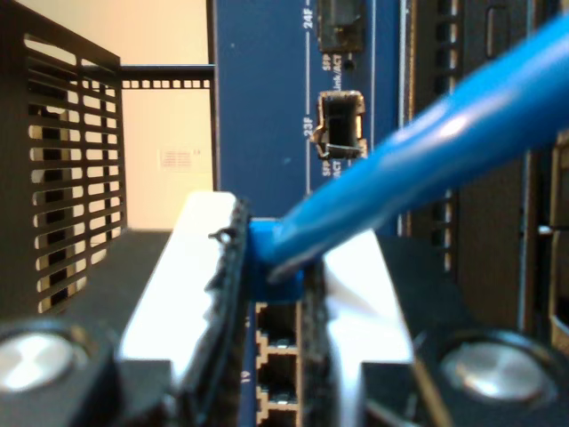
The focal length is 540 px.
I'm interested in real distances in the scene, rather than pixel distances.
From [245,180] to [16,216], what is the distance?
0.855 feet

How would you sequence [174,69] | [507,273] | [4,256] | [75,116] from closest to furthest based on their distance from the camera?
[507,273] < [4,256] < [75,116] < [174,69]

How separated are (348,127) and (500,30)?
4.3 cm

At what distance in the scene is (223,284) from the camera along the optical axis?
80mm

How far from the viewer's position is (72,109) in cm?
43.5

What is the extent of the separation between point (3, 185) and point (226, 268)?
0.297 meters

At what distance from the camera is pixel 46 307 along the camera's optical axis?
15.26 inches

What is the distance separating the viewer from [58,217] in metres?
0.405

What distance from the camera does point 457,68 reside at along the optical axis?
0.420ft

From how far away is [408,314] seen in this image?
7.3cm

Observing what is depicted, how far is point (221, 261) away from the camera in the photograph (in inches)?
3.35

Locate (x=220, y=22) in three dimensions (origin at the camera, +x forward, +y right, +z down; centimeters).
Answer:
(13.9, -1.8, -4.8)

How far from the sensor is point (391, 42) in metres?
0.141

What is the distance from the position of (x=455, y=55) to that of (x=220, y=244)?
7.5cm

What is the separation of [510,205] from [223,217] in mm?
73

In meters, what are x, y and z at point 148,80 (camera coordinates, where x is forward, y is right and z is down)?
(0.838, -0.220, -0.202)

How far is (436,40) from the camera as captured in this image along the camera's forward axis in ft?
0.421

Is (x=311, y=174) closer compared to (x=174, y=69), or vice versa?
(x=311, y=174)

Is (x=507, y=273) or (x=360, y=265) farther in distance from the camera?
(x=507, y=273)

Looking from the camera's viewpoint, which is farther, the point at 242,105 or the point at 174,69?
the point at 174,69

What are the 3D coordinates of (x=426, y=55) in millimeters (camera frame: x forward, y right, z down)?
(129, 32, -37)

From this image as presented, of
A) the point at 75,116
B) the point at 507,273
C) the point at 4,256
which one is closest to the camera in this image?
the point at 507,273
